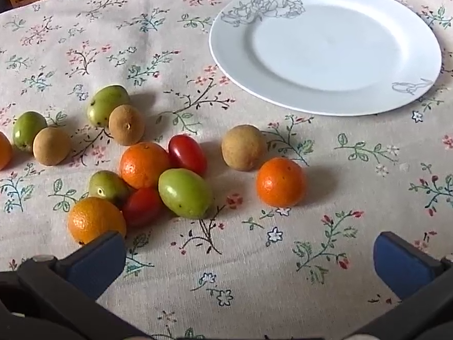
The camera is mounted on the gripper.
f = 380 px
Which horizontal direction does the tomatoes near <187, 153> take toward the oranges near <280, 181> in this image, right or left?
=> right
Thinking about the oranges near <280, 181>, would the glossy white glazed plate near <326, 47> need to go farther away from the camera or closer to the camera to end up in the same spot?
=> closer
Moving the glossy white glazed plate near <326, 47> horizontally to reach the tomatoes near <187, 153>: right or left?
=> left
